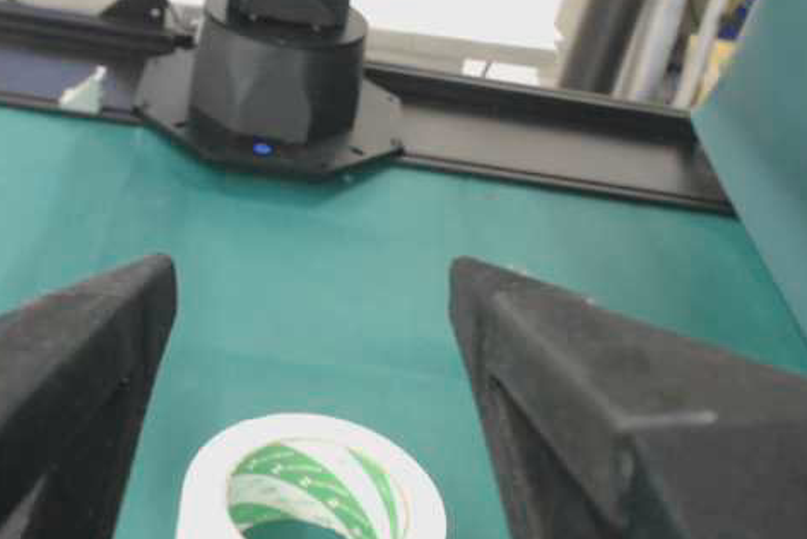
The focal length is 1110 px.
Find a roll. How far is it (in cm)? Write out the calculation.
Position in the image: (322, 471)
Opposite edges: (180, 509), (443, 509)
Span in pixels = 443 - 180 = 263 px
Real span ~ 10.6 cm
Distance = focal length * real span / span in pixels = 1110 * 10.6 / 263 = 44.7 cm
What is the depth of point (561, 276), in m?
0.728
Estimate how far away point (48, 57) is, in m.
0.874
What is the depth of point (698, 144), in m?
0.940
